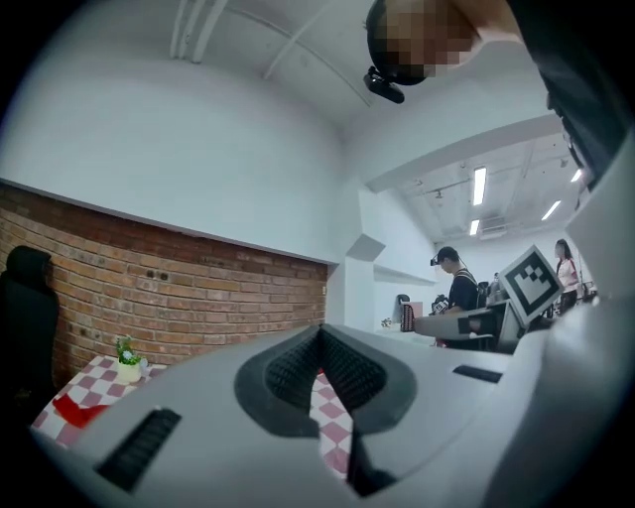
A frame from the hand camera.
Of the spot at pixel column 253, row 309 and the spot at pixel column 346, row 272, the one in front from the camera's view is the spot at pixel column 253, row 309.
The distance separating the spot at pixel column 253, row 309 and the spot at pixel column 350, row 212 is roughly 966 millimeters.
The camera is separated from the spot at pixel column 228, row 127 by 678 millimeters.
The 3D distance between the spot at pixel column 284, row 159 and the spot at pixel column 352, row 128 comes to 1150 millimeters.
Checking the spot at pixel column 350, row 212 against the spot at pixel column 229, row 279, the one with less depth is the spot at pixel column 229, row 279.
